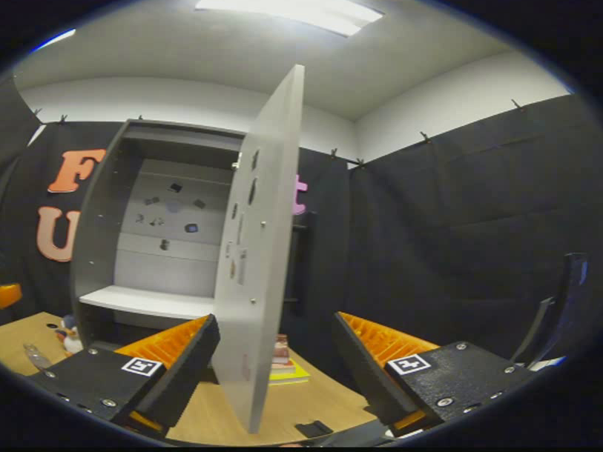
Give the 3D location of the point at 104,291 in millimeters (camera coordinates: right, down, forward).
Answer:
(-605, 238, 523)

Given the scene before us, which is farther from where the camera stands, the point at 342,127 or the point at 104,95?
the point at 342,127

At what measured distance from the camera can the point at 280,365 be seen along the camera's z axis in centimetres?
70.4

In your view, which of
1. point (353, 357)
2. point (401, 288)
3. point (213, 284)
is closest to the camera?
point (353, 357)

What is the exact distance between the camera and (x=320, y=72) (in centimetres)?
173.2

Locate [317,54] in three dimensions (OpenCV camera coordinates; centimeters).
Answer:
(19.0, -163.6, 150.0)

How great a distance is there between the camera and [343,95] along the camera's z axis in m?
2.08

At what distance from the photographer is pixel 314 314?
43.06 inches

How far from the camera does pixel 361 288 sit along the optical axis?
114.7cm

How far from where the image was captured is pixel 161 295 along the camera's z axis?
0.69 meters

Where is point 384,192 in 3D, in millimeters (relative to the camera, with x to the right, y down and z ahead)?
(452, -204, 1214)

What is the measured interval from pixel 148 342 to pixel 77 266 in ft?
1.78

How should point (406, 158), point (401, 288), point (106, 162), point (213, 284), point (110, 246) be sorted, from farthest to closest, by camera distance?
point (406, 158)
point (401, 288)
point (213, 284)
point (110, 246)
point (106, 162)

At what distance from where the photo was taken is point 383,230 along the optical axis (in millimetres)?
1155

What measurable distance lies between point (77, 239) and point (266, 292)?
523 millimetres

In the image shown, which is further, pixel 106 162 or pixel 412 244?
pixel 412 244

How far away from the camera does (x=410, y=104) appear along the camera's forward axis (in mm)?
1772

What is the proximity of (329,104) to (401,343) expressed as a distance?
266.9 cm

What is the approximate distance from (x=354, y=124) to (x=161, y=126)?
7.688ft

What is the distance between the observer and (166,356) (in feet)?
0.27

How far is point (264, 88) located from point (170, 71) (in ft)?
3.15

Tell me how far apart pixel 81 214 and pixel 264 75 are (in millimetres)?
2093

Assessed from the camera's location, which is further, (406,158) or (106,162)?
(406,158)
